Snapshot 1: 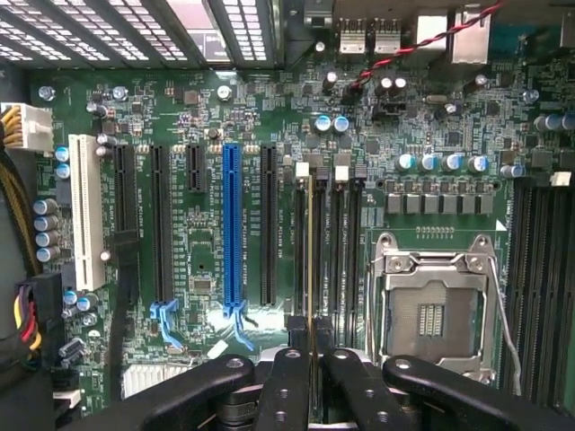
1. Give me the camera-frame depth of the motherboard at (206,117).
about 0.199 m
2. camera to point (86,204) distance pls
about 0.191 m
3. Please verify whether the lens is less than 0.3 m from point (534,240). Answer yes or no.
yes
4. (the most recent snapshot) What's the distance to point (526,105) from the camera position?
about 0.196 m
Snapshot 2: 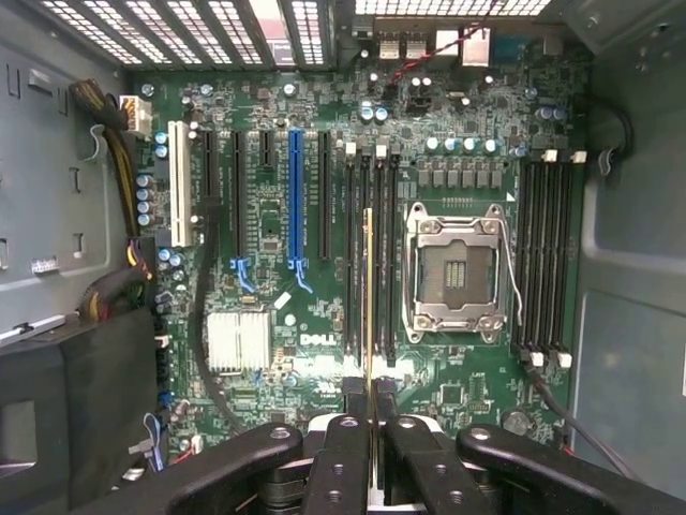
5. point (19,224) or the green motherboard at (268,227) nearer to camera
point (19,224)
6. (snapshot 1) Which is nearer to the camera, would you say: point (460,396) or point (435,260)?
point (460,396)
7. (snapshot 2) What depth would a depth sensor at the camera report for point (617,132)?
about 0.271 m
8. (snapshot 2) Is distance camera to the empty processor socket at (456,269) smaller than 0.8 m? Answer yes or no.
yes
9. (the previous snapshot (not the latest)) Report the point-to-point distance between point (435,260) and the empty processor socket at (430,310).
about 0.030 m
